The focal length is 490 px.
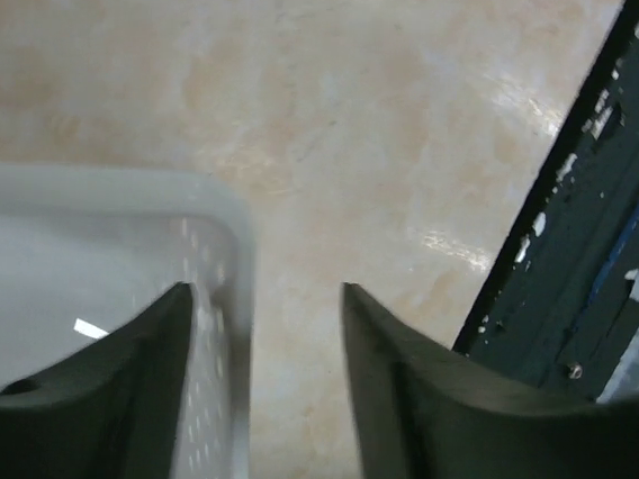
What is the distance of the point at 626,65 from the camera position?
0.262m

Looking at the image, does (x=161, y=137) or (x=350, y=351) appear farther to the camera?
(x=161, y=137)

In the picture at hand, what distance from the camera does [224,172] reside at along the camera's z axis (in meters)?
0.195

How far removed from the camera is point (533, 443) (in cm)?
4.9

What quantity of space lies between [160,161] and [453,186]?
0.140 meters

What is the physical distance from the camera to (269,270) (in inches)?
8.49

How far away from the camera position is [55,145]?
16.6cm

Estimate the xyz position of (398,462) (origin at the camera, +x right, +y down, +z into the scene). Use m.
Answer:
(0.013, 0.038, 0.084)

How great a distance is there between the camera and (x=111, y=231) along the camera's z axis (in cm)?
18.1

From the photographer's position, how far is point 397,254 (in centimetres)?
24.1

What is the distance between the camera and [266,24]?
185 mm

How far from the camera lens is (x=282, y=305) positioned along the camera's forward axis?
0.224 metres

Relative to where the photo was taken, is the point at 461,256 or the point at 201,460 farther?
the point at 461,256

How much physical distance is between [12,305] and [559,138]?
0.873 ft

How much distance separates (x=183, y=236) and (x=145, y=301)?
3.3 cm

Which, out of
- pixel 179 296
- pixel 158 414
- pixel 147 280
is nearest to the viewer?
pixel 158 414

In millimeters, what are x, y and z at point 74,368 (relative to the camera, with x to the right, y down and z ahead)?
(-42, 22, 80)

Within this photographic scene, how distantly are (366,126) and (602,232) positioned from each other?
0.532 feet

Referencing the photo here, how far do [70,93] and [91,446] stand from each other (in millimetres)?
144

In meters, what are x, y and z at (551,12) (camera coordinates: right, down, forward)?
(0.107, -0.106, 0.237)

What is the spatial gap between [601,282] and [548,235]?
0.053 metres

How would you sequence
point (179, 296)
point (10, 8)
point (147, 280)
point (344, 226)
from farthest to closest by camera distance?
point (344, 226) → point (147, 280) → point (10, 8) → point (179, 296)

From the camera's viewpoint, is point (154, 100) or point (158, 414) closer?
point (158, 414)
